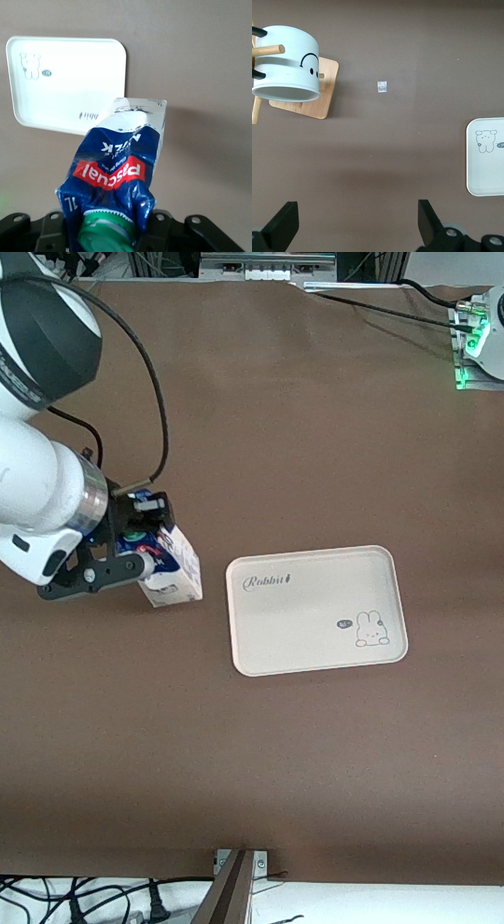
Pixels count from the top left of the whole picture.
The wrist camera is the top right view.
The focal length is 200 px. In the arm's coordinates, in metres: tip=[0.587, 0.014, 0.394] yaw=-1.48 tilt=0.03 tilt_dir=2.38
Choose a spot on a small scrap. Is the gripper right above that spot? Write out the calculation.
Small scrap: pixel (382, 86)
Going straight down, the gripper lands at: (371, 135)
Offset right in the picture ≈ 0.032 m
Offset up in the picture ≈ 0.134 m
Picture right, in the arm's axes = (cos(yaw), sin(yaw)) = (cos(-1.48), sin(-1.48)) = (0.091, -0.996)
Picture up, in the arm's axes = (-sin(yaw), cos(yaw)) = (0.996, 0.091)
Move = offset right × picture right + offset up × picture up = 0.032 × (0.091, -0.996) + 0.134 × (0.996, 0.091) = (0.136, -0.020) m
New position = tip + move = (0.587, 0.014) + (0.136, -0.020) = (0.723, -0.006) m
Distance to move = √(0.136² + (-0.020)²) = 0.137 m
Lined up (within 0.02 m)? 0.137 ≥ 0.02, so no
